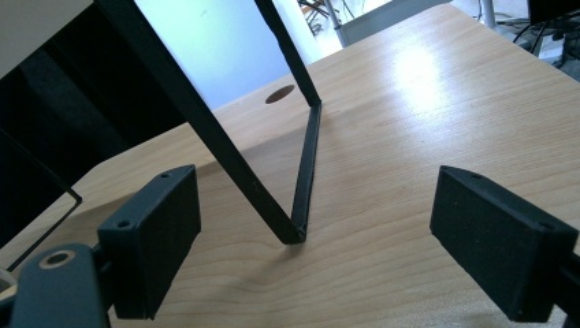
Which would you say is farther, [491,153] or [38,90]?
[38,90]

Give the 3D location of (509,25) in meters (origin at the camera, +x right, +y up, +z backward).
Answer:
(1.124, 0.704, -1.503)

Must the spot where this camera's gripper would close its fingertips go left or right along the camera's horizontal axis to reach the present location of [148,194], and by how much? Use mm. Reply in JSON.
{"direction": "left", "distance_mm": 46}

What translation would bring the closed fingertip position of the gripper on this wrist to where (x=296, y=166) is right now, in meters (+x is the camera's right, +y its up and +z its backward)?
(-0.003, 0.004, -0.146)

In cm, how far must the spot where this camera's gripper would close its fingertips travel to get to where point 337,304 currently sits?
6.7

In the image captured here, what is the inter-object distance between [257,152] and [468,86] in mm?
200

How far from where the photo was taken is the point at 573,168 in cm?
13.6

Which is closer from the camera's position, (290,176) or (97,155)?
(290,176)

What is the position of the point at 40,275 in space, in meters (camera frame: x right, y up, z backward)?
(-0.046, -0.021, -0.055)

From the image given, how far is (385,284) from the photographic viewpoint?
0.447 feet

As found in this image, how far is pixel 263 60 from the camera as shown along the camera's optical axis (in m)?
1.80

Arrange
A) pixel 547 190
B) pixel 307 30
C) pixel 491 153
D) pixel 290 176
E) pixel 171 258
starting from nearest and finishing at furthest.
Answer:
1. pixel 171 258
2. pixel 547 190
3. pixel 491 153
4. pixel 290 176
5. pixel 307 30

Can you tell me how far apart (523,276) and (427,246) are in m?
0.08

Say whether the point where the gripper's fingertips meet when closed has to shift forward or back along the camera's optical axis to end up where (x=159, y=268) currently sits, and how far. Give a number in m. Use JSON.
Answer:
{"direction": "back", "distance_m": 0.039}

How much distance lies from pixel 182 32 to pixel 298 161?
1.77m

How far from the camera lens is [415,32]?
0.38m

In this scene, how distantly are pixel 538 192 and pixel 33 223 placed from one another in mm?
749

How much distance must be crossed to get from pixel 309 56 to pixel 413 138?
6.499 feet

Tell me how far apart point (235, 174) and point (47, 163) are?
4.999 feet

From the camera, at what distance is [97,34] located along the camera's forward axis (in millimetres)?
1457

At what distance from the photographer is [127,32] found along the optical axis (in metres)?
0.11

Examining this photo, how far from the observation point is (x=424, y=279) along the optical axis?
129mm

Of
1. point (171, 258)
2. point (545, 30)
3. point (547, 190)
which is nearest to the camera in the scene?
point (171, 258)

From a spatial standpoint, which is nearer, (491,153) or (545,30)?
(491,153)

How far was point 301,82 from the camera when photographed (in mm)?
321

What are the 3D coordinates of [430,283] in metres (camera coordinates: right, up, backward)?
(0.061, -0.052, -0.127)

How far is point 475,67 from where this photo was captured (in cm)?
24.2
